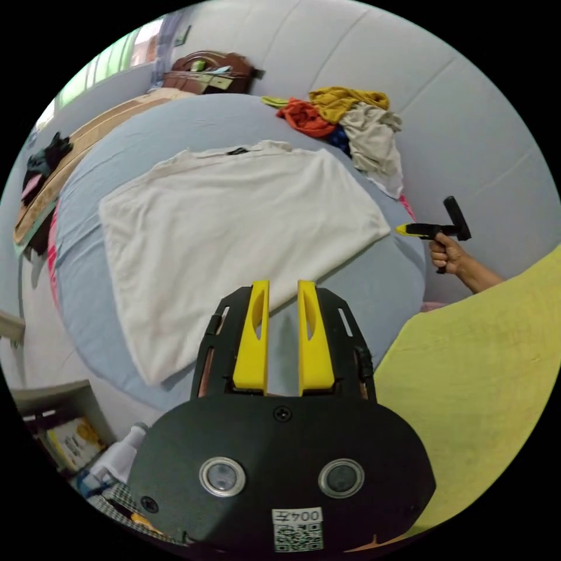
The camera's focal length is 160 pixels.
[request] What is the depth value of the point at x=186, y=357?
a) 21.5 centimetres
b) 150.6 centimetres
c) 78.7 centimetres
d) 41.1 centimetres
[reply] a
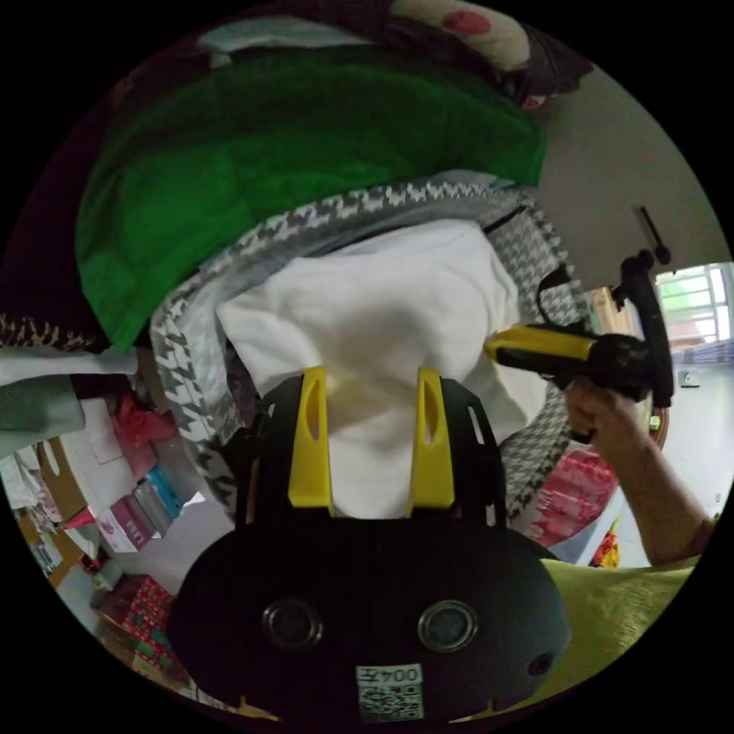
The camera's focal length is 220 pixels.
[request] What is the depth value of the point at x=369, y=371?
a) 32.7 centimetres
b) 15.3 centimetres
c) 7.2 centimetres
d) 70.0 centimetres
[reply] b
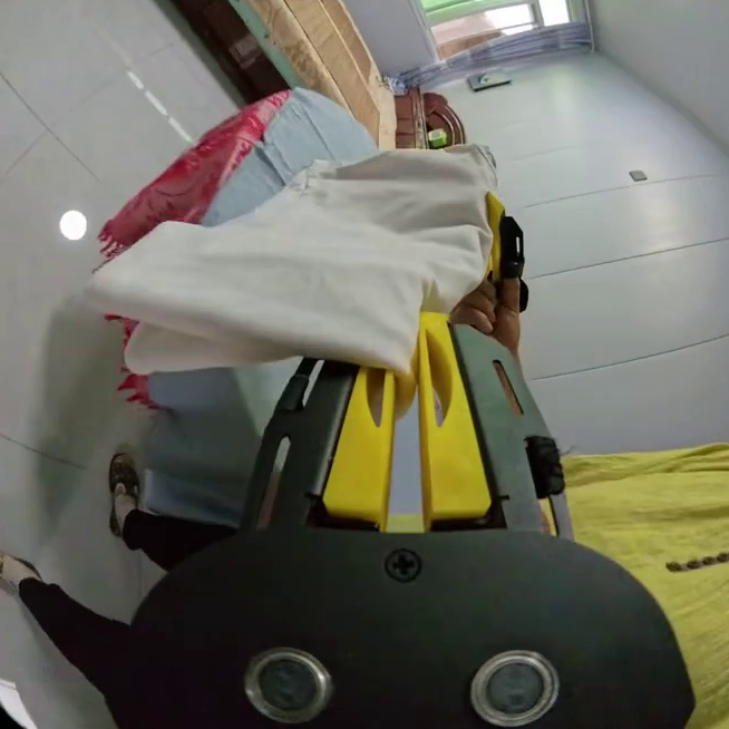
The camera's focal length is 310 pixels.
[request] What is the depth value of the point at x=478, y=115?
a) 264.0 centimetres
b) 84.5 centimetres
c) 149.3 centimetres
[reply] a
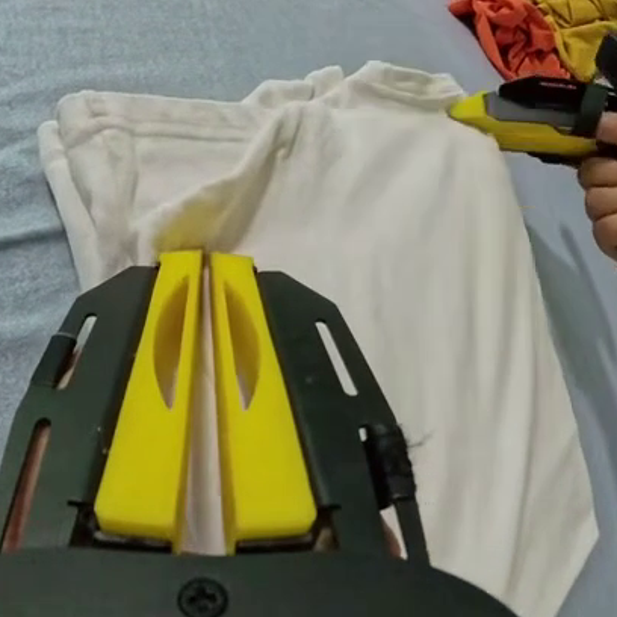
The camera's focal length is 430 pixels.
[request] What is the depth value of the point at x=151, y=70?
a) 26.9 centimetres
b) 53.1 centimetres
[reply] a
